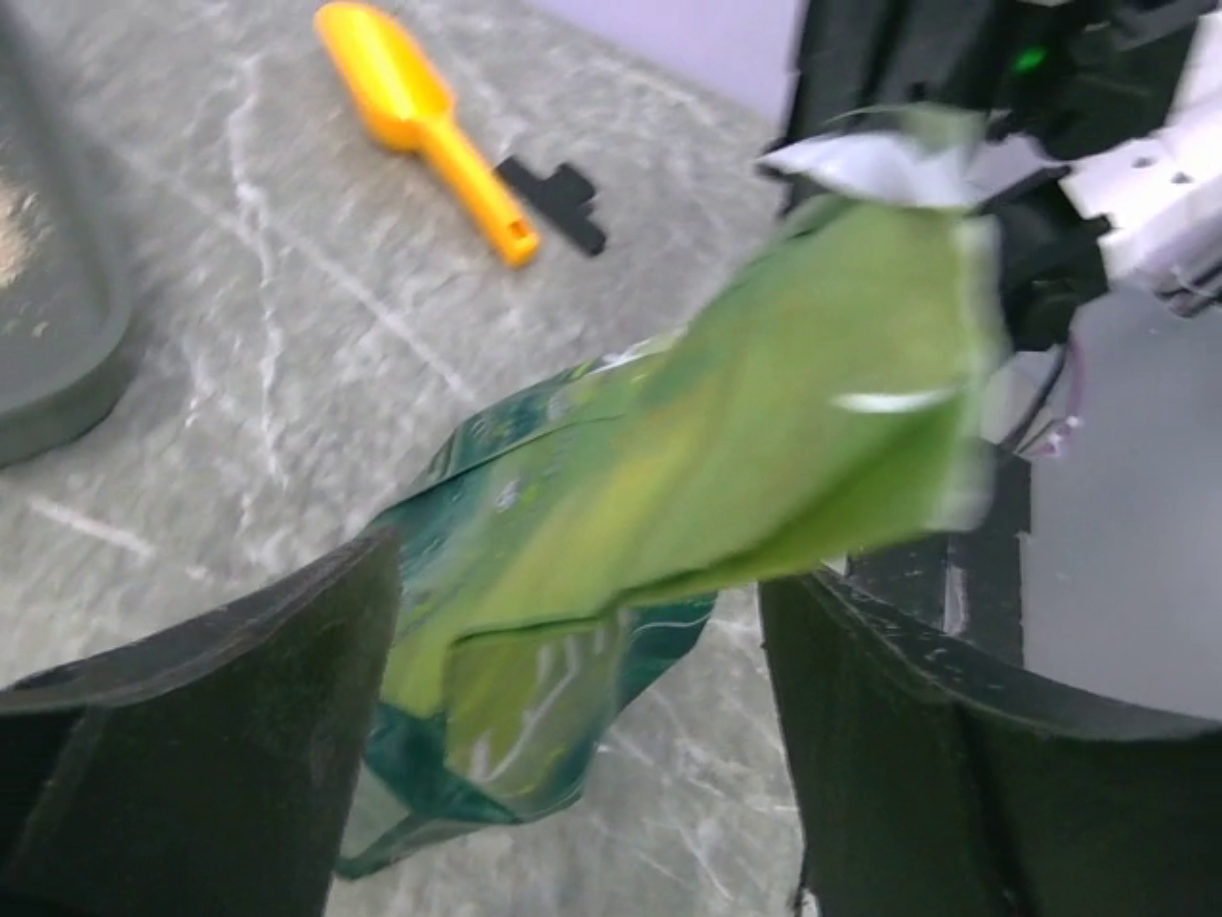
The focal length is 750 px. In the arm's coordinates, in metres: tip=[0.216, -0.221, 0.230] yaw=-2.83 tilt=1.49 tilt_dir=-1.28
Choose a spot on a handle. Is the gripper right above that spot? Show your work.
Handle: at (451, 153)
Where the gripper would land: (469, 779)
Error right in the image ≈ -0.062 m
Error up in the image ≈ 0.373 m
Image right, in the arm's axes = (cos(yaw), sin(yaw)) = (cos(-2.83), sin(-2.83)) = (-0.952, -0.307)
Image up, in the arm's axes = (-sin(yaw), cos(yaw)) = (0.307, -0.952)
Move = error right × image right + error up × image up = -0.062 × (-0.952, -0.307) + 0.373 × (0.307, -0.952) = (0.174, -0.336) m
Target = tip + move = (0.216, -0.221) + (0.174, -0.336) = (0.390, -0.557) m
Distance to move = √(0.174² + (-0.336)²) = 0.378 m
Lined up (within 0.02 m)? 0.378 ≥ 0.02, so no
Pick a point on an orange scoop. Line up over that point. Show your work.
Orange scoop: at (405, 104)
Where the gripper would land: (469, 779)
Error right in the image ≈ -0.097 m
Error up in the image ≈ 0.403 m
Image right, in the arm's axes = (cos(yaw), sin(yaw)) = (cos(-2.83), sin(-2.83)) = (-0.952, -0.307)
Image up, in the arm's axes = (-sin(yaw), cos(yaw)) = (0.307, -0.952)
Move = error right × image right + error up × image up = -0.097 × (-0.952, -0.307) + 0.403 × (0.307, -0.952) = (0.216, -0.354) m
Target = tip + move = (0.216, -0.221) + (0.216, -0.354) = (0.432, -0.575) m
Distance to move = √(0.216² + (-0.354)²) = 0.415 m
Lined up already (within 0.02 m)? 0.415 ≥ 0.02, so no
